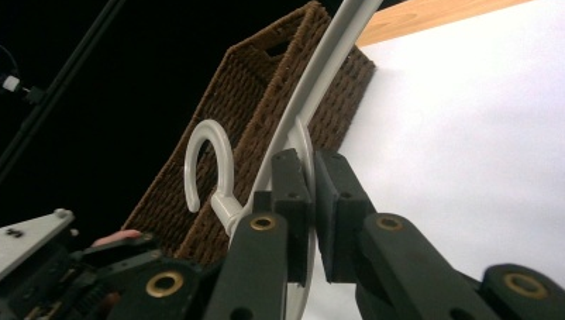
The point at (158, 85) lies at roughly 37 inches from the camera.
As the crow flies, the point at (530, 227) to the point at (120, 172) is 39 inches.
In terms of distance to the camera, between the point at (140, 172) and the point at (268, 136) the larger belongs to the point at (140, 172).
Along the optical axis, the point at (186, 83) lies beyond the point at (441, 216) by 29 inches.
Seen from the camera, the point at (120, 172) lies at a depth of 37 inches.
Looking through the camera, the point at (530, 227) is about 8 inches away.
